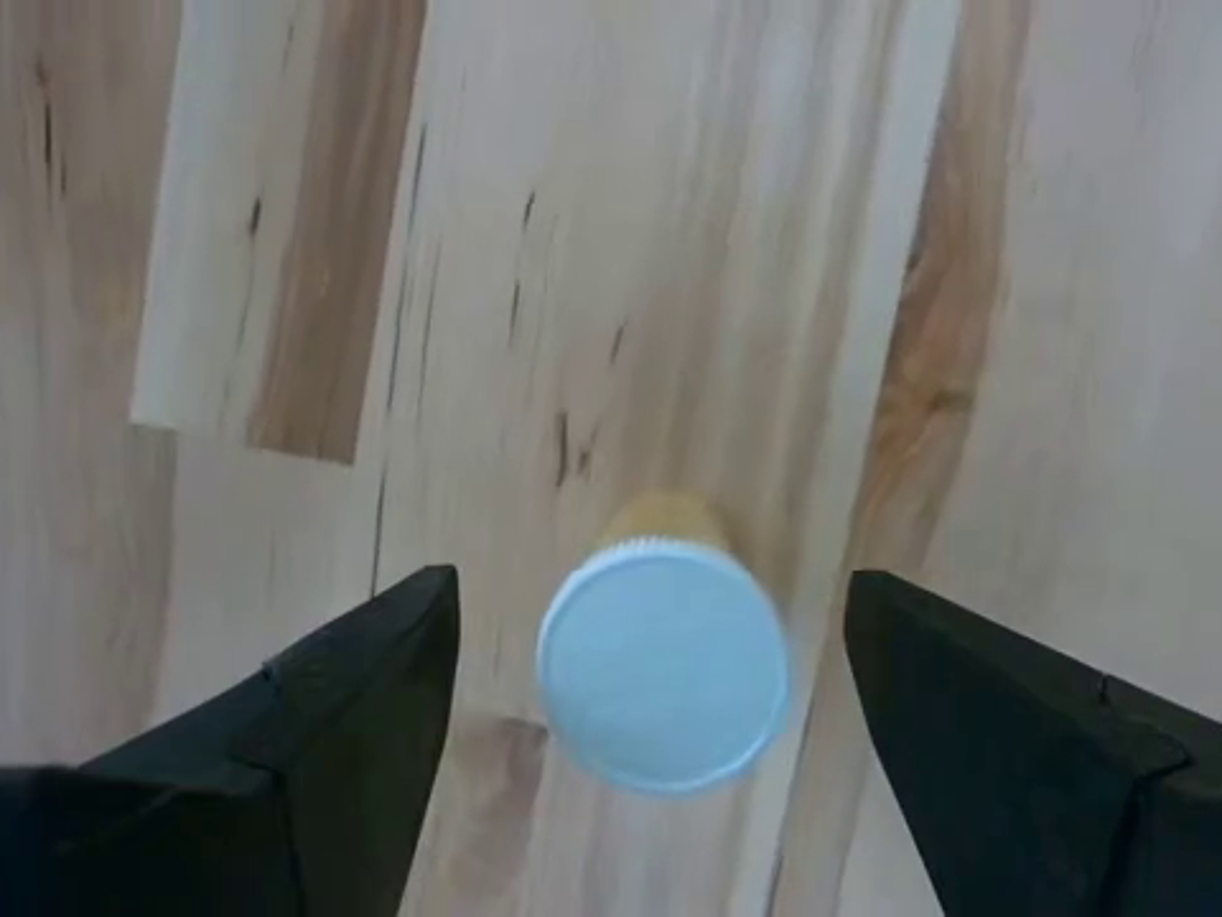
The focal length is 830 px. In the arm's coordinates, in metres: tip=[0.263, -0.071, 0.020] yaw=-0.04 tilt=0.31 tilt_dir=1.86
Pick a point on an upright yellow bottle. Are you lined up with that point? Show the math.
Upright yellow bottle: pixel (663, 668)
Going straight down, the gripper lands at: (669, 609)
Gap right in the picture ≈ 0.000 m
Gap up in the picture ≈ 0.002 m
Picture right, in the arm's axes = (cos(yaw), sin(yaw)) = (cos(-0.04), sin(-0.04)) = (0.999, -0.040)
Picture up, in the arm's axes = (-sin(yaw), cos(yaw)) = (0.040, 0.999)
Move = gap right × picture right + gap up × picture up = 0.000 × (0.999, -0.040) + 0.002 × (0.040, 0.999) = (0.000, 0.002) m
Target = tip + move = (0.263, -0.071) + (0.000, 0.002) = (0.263, -0.069) m
Distance to move = √(0.000² + 0.002²) = 0.002 m
Lined up (within 0.02 m)? 0.002 < 0.02, so yes
